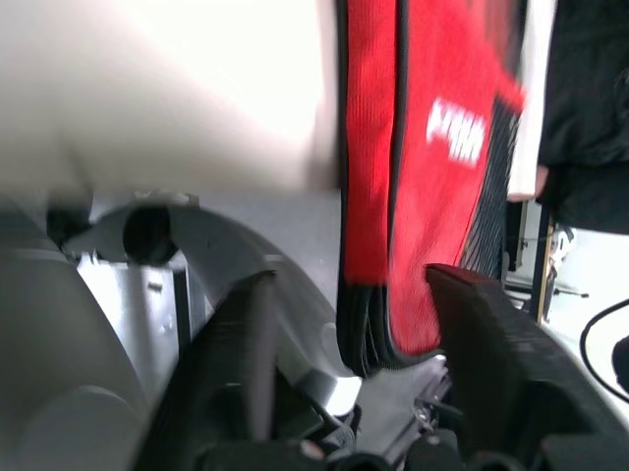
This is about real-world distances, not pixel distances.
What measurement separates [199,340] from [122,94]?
49 millimetres

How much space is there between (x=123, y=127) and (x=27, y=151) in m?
0.02

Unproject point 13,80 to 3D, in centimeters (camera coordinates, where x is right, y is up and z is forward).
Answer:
(-4.7, 2.4, 5.9)

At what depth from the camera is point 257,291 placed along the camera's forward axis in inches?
3.92

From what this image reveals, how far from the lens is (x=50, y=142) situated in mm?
65

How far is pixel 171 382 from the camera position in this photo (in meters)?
0.07

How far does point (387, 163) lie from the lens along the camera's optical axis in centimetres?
12.3

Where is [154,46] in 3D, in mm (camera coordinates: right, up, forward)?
(-29, 35, 69)

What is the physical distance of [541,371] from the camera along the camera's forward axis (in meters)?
0.07

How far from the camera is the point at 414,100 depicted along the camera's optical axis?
133 millimetres

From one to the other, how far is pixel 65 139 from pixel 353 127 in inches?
3.21

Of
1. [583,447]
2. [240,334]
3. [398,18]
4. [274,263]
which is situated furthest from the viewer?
[274,263]

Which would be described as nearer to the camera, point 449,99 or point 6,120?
point 6,120

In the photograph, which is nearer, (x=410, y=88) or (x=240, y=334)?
(x=240, y=334)

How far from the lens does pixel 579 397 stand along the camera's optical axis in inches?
2.59

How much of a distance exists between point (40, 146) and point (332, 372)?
27.9cm

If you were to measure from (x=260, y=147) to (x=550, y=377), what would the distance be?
0.08m

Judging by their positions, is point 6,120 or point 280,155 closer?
point 6,120

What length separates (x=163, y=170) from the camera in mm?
82

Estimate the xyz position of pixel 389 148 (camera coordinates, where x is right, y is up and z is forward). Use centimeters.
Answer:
(2.3, 2.8, 12.3)

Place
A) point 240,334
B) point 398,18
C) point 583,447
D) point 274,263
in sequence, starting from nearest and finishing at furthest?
point 583,447, point 240,334, point 398,18, point 274,263

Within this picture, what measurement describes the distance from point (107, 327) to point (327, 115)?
22.2cm

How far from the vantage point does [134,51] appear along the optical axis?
0.07 meters
